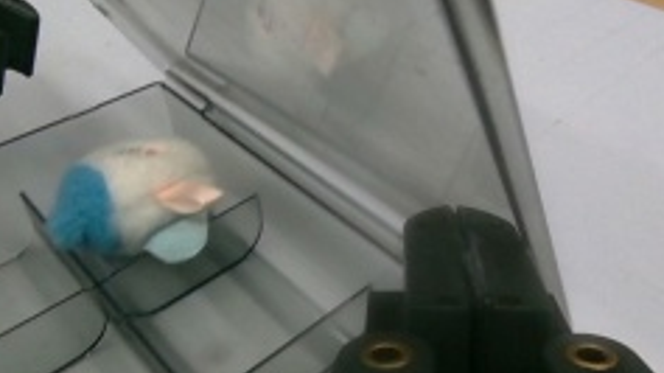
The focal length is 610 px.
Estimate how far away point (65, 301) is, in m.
0.208
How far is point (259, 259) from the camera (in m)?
0.224
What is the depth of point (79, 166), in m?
0.194
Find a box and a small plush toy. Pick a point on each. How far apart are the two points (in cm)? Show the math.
Box: at (21, 357), depth ≈ 19.1 cm
Small plush toy: at (135, 197), depth ≈ 18.5 cm
Offset across the image ≈ 6.4 cm
Depth offset = 19.1 - 18.5 = 0.6 cm
Straight-line distance = sqrt(offset across the image^2 + depth offset^2) = sqrt(6.4^2 + 0.6^2) = 6.4 cm
